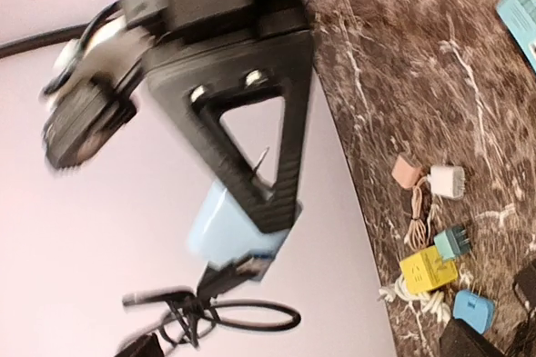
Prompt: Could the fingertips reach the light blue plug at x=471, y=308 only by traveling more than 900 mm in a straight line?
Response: no

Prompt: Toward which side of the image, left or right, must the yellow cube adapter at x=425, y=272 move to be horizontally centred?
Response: left

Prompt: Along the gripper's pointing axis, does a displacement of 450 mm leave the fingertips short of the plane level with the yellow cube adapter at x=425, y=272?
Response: no

